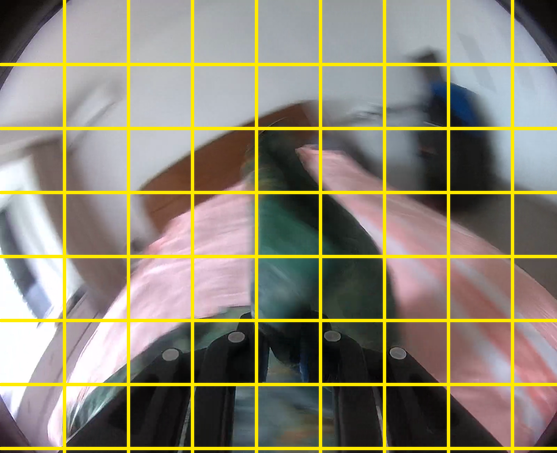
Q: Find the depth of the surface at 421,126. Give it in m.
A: Roughly 1.29 metres
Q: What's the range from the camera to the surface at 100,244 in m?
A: Roughly 1.77 metres
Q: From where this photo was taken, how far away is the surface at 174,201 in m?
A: Roughly 1.77 metres
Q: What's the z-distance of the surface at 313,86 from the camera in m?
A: Roughly 1.57 metres
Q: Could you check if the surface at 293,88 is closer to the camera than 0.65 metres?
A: Nope
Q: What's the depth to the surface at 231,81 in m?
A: Roughly 1.52 metres
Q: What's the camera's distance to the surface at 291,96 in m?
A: Roughly 1.60 metres
